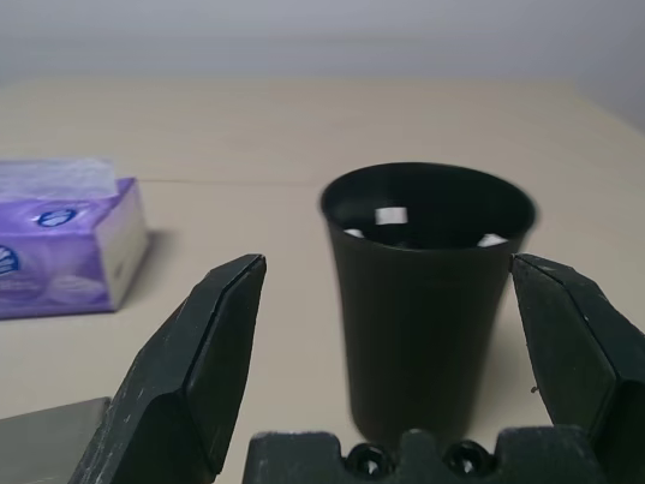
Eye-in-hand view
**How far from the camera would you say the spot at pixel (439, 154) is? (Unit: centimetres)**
57.7

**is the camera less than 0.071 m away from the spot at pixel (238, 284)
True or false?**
False

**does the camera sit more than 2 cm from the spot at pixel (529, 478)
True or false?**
True

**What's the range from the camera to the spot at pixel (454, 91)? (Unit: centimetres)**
90.8

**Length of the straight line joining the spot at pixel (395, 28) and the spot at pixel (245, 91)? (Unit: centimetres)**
57.2

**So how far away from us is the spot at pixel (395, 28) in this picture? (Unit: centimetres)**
127.4

